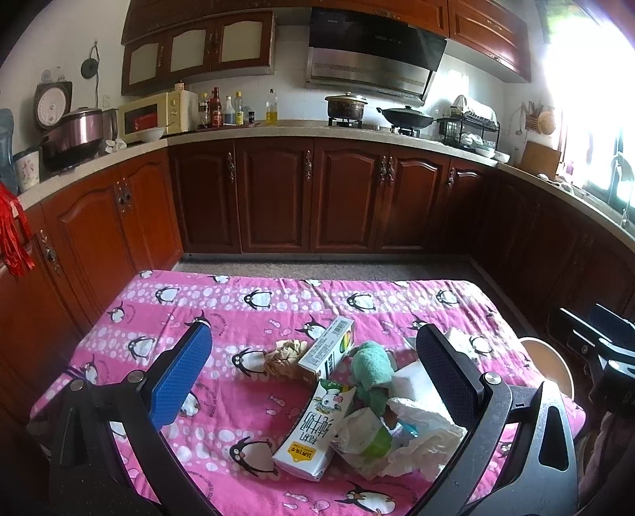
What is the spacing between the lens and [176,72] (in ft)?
3.358

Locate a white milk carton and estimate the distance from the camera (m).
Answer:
(314, 429), 0.210 m

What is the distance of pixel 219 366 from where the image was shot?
30.9 centimetres

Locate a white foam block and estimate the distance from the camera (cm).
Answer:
[413,383], 20.7 cm

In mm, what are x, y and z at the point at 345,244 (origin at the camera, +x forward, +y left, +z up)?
(1456, -193, 90)

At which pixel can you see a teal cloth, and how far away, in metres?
[371, 369], 0.254 metres

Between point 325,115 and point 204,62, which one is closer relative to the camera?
point 204,62

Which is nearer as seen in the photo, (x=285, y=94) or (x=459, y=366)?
(x=459, y=366)

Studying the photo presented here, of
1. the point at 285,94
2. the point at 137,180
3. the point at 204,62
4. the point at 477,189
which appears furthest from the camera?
the point at 285,94

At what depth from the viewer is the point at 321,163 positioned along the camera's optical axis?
3.904ft

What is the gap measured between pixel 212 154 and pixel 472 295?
125.8cm

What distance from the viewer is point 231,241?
138.7cm

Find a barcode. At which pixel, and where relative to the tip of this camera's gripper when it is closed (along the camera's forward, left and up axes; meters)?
(339,326), offset (0.199, -0.036, -0.057)

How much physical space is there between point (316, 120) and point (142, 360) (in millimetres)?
1689

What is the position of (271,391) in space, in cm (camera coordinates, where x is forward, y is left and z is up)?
(28.6, 5.5, -17.4)

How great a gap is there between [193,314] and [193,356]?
34.4cm

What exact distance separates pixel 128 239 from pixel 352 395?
3.406ft

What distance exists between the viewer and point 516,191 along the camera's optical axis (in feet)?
3.485

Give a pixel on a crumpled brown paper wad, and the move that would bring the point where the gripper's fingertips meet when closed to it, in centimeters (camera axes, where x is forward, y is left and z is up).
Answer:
[284,355], offset (16.3, 3.7, -8.7)

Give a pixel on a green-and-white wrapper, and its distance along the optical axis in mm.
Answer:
(367,435), 193 mm

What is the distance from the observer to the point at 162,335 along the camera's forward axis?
337 millimetres

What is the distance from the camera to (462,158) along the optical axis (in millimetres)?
1183

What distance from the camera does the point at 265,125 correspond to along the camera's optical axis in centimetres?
127.2
